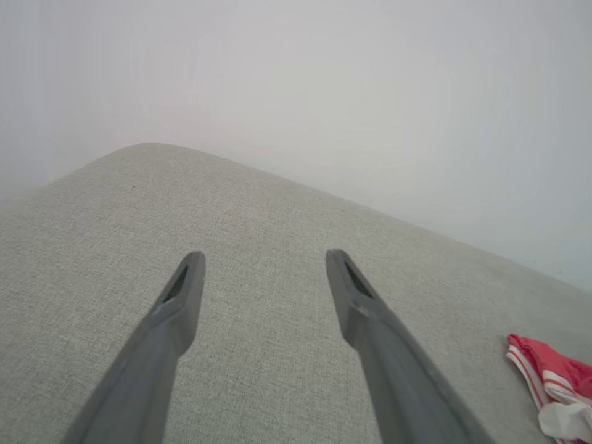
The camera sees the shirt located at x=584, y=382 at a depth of 25.2 centimetres.
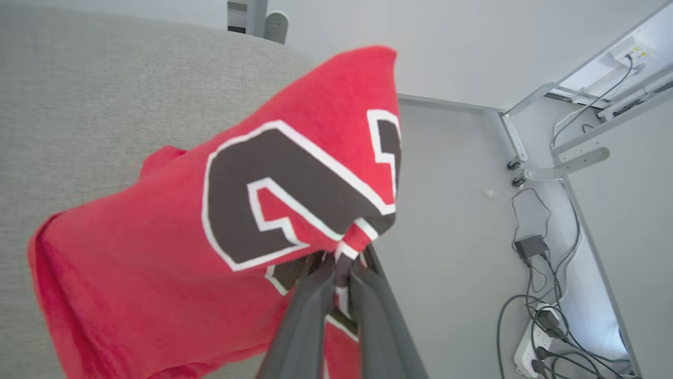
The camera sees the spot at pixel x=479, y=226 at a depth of 71.1 centimetres.
